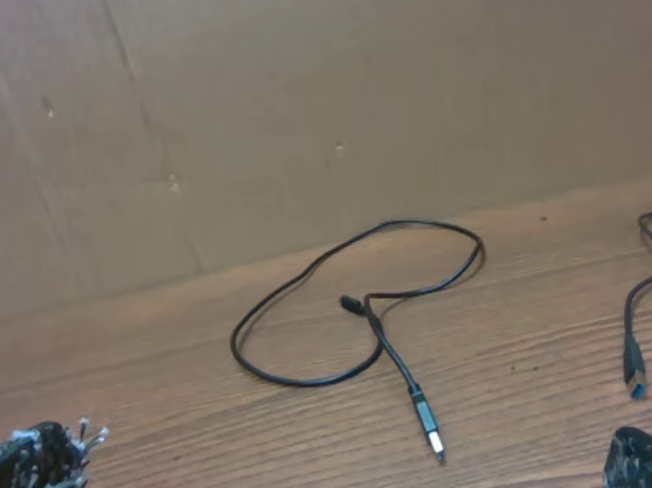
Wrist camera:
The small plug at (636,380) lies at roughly 0.334 meters from the camera.
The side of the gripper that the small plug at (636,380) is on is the right.
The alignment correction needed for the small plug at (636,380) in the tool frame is 0.180 meters right and 0.139 meters down.
